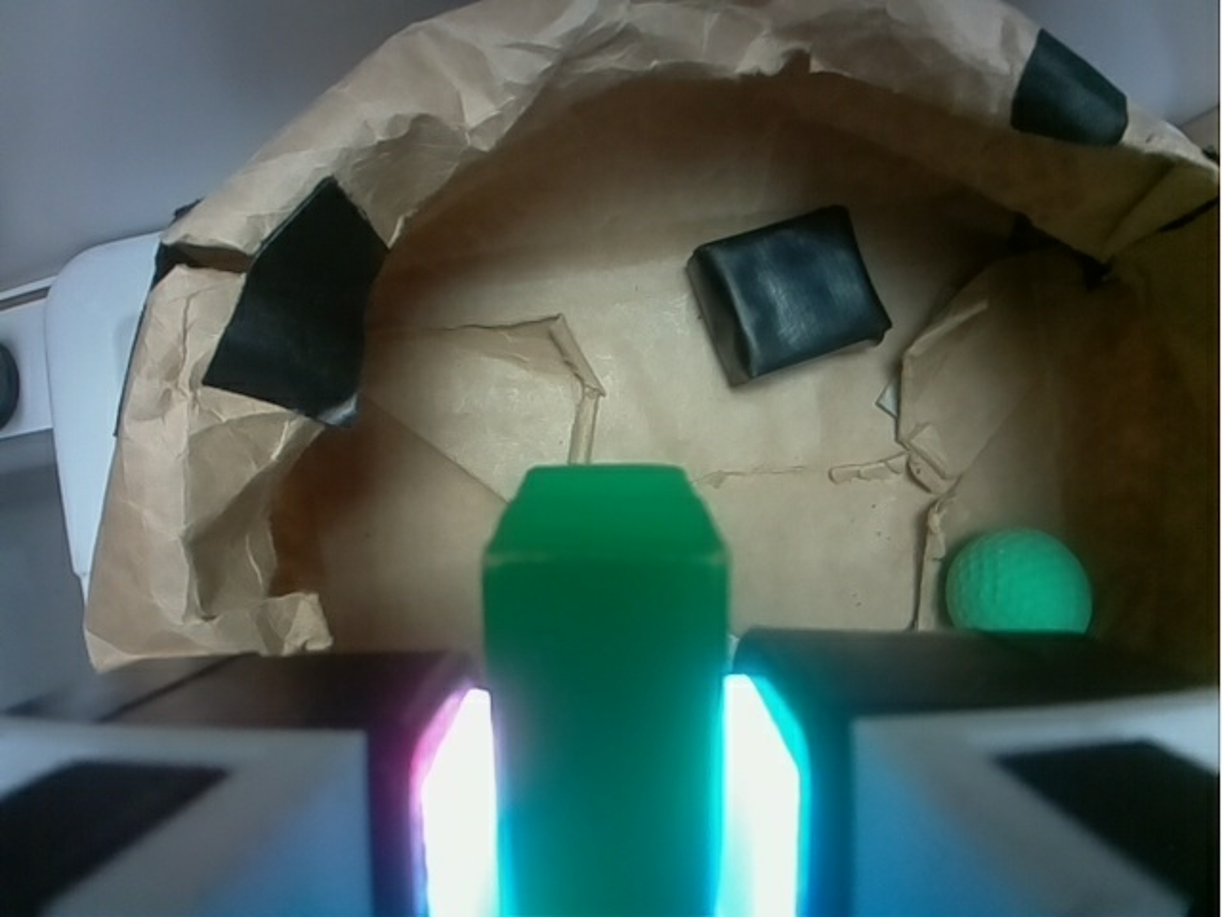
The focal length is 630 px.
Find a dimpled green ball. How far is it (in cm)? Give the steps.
Pixel: (1016, 581)
Edges: (948, 580), (1087, 580)
Size in pixels = 1087 - 948 = 139 px
Actual size ≈ 4.5 cm
Distance from the camera = focal length × actual size / size in pixels = 630 × 4.5 / 139 = 20.4 cm
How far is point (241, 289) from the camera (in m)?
0.097
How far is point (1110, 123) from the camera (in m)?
0.095
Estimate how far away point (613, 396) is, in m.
0.201
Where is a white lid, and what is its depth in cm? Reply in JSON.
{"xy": [96, 300], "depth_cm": 19.5}
